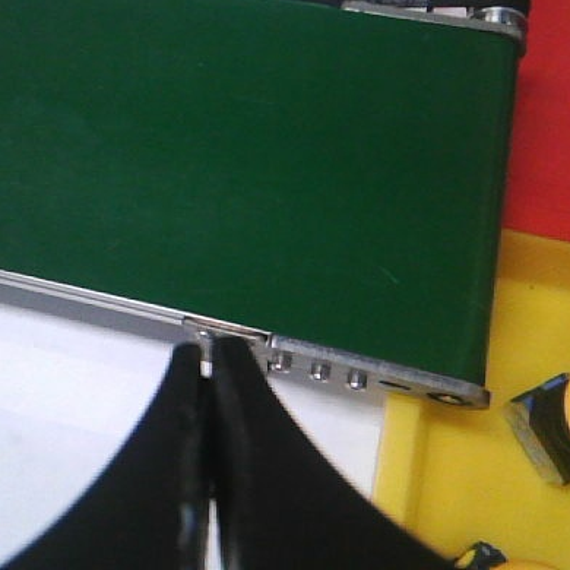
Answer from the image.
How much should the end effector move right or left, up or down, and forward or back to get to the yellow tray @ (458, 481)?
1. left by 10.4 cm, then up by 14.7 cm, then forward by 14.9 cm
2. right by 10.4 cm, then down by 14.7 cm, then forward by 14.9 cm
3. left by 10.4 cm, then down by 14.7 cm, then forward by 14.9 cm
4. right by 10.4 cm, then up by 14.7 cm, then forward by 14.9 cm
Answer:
2
